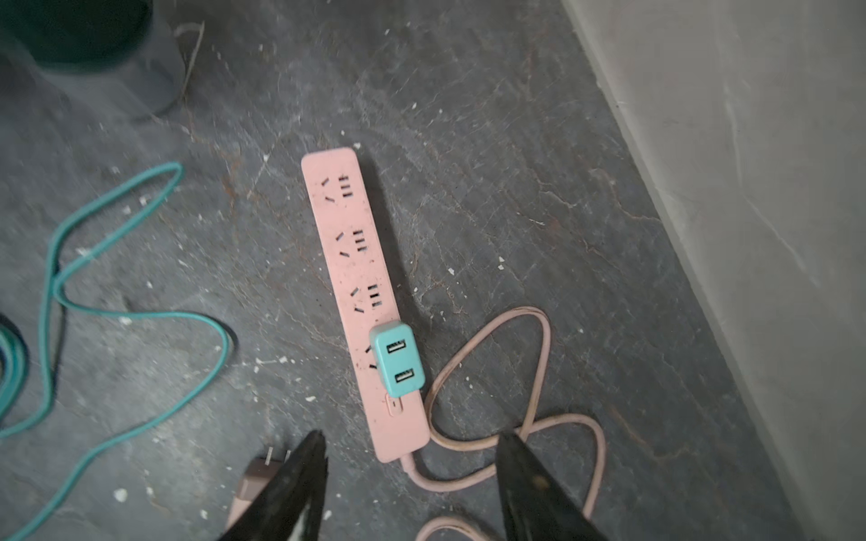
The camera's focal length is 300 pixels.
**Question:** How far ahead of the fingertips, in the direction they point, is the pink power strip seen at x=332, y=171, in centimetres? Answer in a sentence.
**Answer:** Depth-wise, along the approach, the pink power strip seen at x=332, y=171 lies in front of the fingers by 18.0 centimetres.

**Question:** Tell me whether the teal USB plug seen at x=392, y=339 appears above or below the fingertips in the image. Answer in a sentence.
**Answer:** In the image, the teal USB plug seen at x=392, y=339 is above the fingertips.

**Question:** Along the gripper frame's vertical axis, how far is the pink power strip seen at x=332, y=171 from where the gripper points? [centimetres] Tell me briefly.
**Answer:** Move 4.7 centimetres up.

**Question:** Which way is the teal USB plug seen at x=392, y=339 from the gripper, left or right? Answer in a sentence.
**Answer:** Relative to the end effector, the teal USB plug seen at x=392, y=339 falls on the left.

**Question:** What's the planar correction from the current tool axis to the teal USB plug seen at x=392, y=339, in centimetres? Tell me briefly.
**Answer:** Go 1.7 centimetres left and 3.4 centimetres down.

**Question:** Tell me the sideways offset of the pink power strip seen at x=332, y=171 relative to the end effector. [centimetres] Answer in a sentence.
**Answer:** To be in line with the pink power strip seen at x=332, y=171, the fingertips should slide 6.8 centimetres left.

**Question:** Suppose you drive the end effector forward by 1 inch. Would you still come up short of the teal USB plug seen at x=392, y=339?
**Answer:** Yes

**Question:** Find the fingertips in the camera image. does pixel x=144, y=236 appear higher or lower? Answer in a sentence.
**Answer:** Pixel x=144, y=236 is higher in the camera image.

